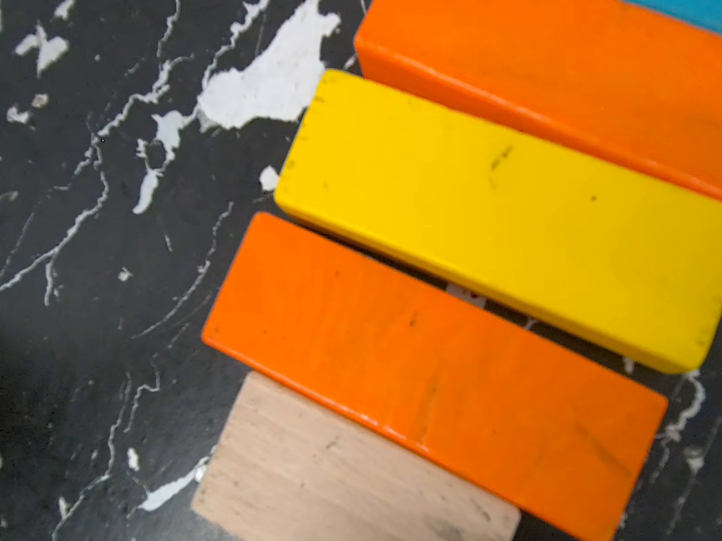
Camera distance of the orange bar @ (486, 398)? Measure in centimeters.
About 8.9 centimeters.

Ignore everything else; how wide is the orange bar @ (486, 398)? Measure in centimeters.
About 2.8 centimeters.

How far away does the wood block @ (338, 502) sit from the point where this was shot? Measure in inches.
About 3.5 inches.

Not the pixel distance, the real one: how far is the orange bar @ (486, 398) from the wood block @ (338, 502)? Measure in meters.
About 0.034 meters.

